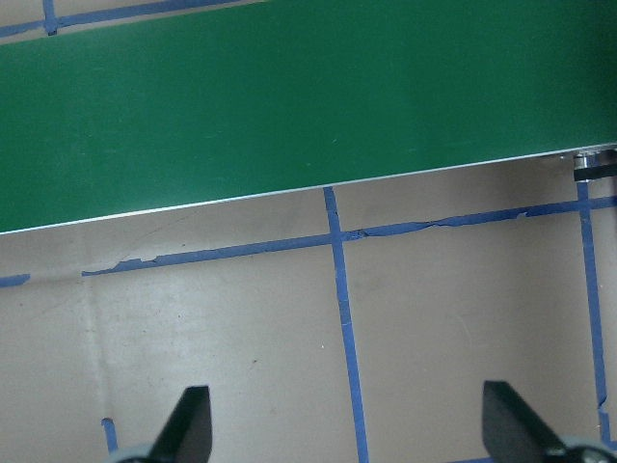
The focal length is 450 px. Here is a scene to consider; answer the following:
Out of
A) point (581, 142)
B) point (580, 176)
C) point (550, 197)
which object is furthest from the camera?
point (550, 197)

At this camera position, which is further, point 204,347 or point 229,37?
point 204,347

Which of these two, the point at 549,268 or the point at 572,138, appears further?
the point at 549,268

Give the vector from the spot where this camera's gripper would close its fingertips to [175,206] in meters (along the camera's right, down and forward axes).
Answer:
(-0.120, -0.077, 0.200)

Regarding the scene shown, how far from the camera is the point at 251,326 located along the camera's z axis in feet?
1.434

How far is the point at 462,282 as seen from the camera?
43.1 centimetres

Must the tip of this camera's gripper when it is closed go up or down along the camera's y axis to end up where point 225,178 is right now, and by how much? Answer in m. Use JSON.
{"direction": "up", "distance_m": 0.100}

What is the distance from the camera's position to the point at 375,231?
43.0 cm

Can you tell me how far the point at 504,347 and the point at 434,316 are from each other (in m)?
0.075

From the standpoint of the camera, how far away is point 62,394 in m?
0.443

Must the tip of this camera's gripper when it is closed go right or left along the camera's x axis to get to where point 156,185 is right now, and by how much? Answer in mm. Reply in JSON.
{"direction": "left", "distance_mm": 136}

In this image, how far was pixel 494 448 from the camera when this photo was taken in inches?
5.48

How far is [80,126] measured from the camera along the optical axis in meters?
0.363

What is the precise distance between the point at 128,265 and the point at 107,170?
0.111 meters

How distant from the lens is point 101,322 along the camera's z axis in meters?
0.439

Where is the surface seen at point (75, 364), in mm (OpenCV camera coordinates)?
(-232, 131, 441)

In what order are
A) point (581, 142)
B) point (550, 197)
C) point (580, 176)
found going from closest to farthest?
point (581, 142)
point (580, 176)
point (550, 197)

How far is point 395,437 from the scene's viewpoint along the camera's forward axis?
0.441 meters

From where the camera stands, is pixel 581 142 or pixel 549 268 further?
pixel 549 268

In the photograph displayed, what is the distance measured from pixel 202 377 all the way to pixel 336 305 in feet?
0.492

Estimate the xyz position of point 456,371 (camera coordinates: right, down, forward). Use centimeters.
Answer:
(14.2, 13.6, 43.6)

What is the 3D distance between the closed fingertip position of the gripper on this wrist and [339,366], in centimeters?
28.8

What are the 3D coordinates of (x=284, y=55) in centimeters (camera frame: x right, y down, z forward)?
(-2.0, -14.0, 35.5)

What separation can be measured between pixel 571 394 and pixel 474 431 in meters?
0.100

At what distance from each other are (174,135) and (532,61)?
292mm

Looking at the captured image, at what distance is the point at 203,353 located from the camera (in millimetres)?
439

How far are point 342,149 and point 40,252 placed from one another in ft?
1.021
